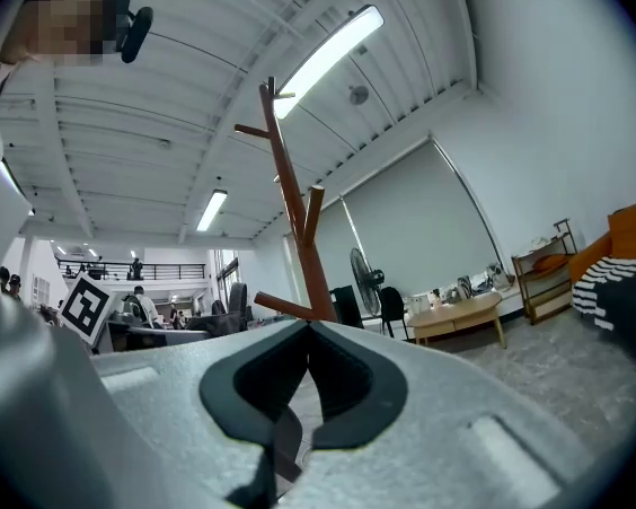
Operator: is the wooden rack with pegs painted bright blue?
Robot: no, it's reddish brown.
Operator: Given point x=398, y=169 and point x=468, y=234, return the one closer to the camera.
Robot: point x=468, y=234
Operator: Depth estimate for point x=403, y=297, please.
Robot: about 2.35 m
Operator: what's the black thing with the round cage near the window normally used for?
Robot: it's a fan, used to blow air around and keep people cool.
Operator: Compared with the stand seen at x=292, y=213, is point x=200, y=235 closer to the camera? Yes or no?
Robot: no
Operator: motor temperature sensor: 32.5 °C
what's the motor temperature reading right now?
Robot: the motor temperature reads 32.5 °C.
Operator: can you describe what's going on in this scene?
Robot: a gripper is in front of a brown wooden rack with pegs in a big white room with long ceiling lights. there's a fan, a wooden table and a shelf on the right, plus an orange seat with a black and white striped cloth. on the left there are a few people in the background and an upper level with a railing.
